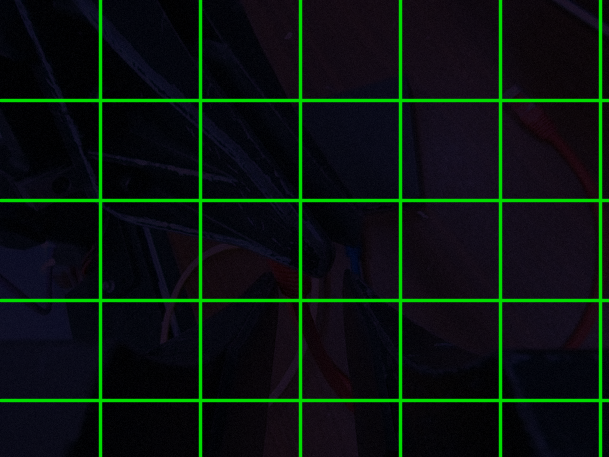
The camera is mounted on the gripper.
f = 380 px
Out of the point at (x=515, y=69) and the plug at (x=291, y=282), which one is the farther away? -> point at (x=515, y=69)
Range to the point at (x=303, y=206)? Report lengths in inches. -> 4
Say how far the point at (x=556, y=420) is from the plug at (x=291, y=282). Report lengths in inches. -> 4
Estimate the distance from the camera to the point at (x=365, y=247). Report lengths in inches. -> 12
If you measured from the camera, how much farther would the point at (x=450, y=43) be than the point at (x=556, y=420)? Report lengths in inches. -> 11
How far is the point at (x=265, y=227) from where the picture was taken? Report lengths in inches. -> 4
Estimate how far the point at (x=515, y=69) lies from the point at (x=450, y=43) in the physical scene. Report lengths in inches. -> 2
